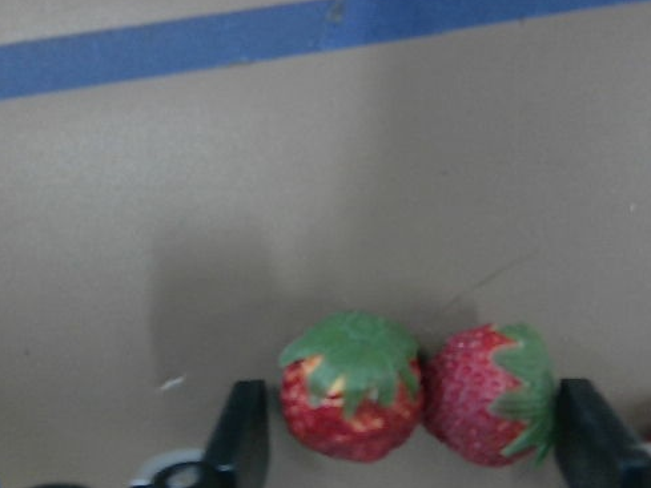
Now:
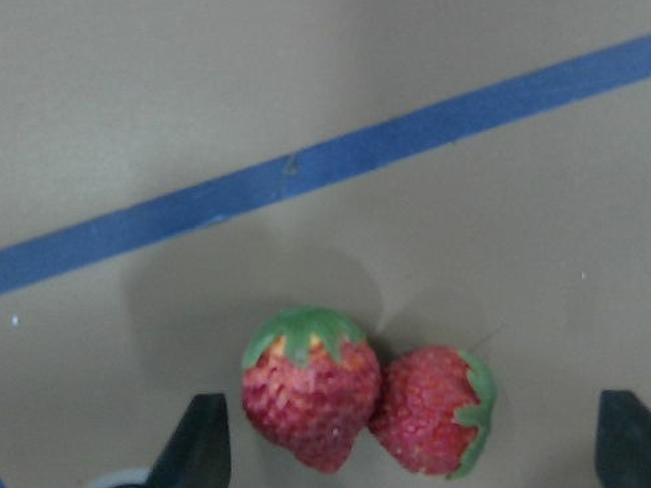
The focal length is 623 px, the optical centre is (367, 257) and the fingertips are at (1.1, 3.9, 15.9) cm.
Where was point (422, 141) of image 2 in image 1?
[487, 11]
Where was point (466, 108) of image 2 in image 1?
out of view
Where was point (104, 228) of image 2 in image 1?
[107, 44]
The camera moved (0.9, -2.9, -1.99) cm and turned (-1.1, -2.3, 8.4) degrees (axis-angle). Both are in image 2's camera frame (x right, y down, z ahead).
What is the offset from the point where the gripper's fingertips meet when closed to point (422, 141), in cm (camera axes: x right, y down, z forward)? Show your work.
Match in image 1: (487, 11)
Lens distortion: small
Corrected for the turn = (487, 11) rotated by (1.1, 2.3, -8.4) degrees = (475, -22)
Parallax in y = -22 − 141 = -163 px
Pixels from centre = -22 − 257 = -279 px
Depth = (focal length × move down − pixels from centre × move ahead) / parallax = (623 × (-2.9) − (-279) × (-1.99)) / (-163) = (-1806.7 − 555.21) / (-163) = -2361.91 / (-163) = 14.5 cm
Right of the camera = (x − centre x) × depth / focal length = (422 − 367) × 14.5 / 623 = 1.3 cm
Down from the camera = (y − centre y) × depth / focal length = (141 − 257) × 14.5 / 623 = -2.7 cm
From the fingertips = (right, down, depth) − fingertips = (1.3, -2.7, 14.5) − (1.1, 3.9, 15.9) = (0.2, -6.6, -1.4) cm
Would the fingertips close on that exact spot? no
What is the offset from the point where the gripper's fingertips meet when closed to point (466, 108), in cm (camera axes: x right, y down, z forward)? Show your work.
Match in image 1: out of view, so can't triangulate
Estimated depth ≈ 14.5 cm
Right of the camera = (x − centre x) × depth / focal length = (466 − 367) × 14.5 / 623 = 2.3 cm
Down from the camera = (y − centre y) × depth / focal length = (108 − 257) × 14.5 / 623 = -3.5 cm
From the fingertips = (right, down, depth) − fingertips = (2.3, -3.5, 14.5) − (1.1, 3.9, 15.9) = (1.2, -7.4, -1.4) cm
Would the fingertips close on that exact spot? no
